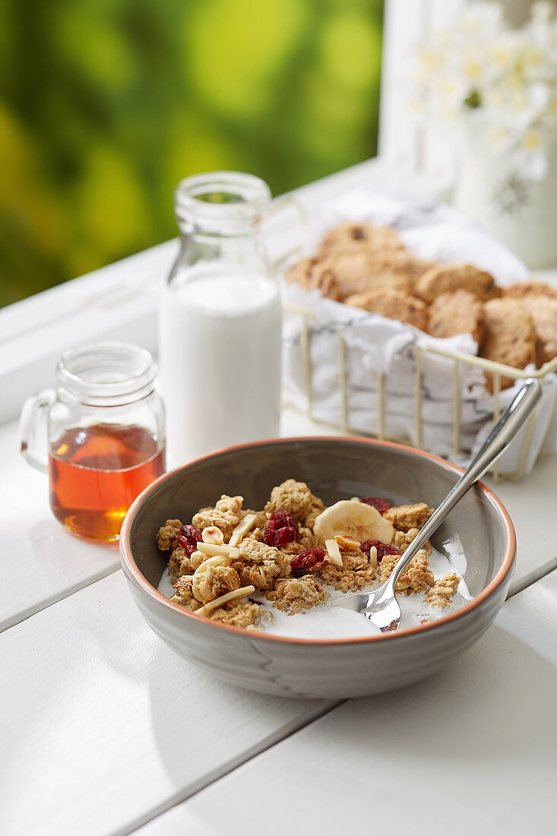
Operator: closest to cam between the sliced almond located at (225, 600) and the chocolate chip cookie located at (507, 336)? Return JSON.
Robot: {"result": "sliced almond"}
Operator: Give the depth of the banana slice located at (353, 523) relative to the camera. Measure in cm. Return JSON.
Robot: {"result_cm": 66.7}
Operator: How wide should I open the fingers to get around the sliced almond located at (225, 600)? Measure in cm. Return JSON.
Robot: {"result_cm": 0.3}
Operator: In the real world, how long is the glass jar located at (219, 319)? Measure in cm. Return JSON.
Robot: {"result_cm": 13.7}
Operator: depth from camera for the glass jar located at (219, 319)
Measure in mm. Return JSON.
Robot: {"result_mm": 730}
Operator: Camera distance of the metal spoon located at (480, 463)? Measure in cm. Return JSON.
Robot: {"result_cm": 65.3}
